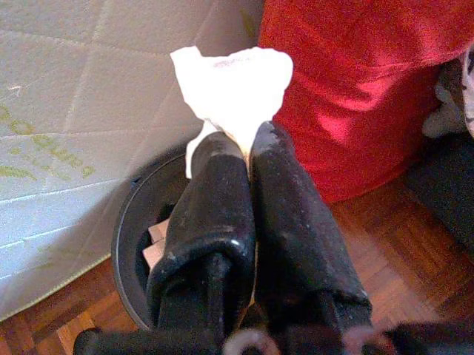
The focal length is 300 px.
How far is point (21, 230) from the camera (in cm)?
36.5
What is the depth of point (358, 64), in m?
0.226
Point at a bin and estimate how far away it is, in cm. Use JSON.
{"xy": [137, 236], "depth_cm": 45.3}
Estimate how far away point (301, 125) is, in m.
0.327
